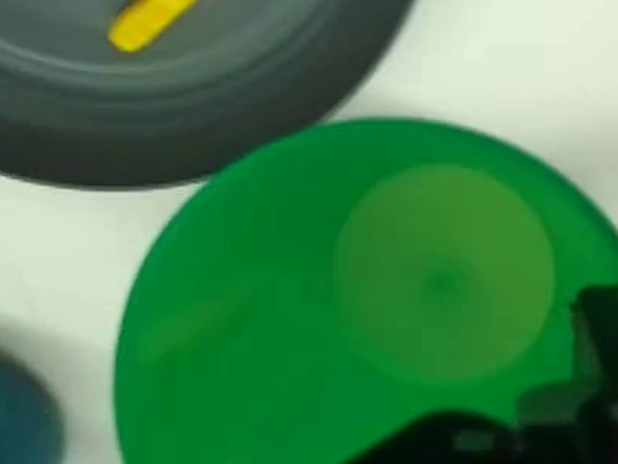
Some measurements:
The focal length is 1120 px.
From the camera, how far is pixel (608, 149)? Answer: about 44.3 cm
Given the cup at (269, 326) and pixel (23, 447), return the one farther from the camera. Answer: pixel (23, 447)
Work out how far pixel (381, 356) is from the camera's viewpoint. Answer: about 20.2 cm
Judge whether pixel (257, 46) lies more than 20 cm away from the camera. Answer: yes
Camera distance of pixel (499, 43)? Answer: about 42.0 cm
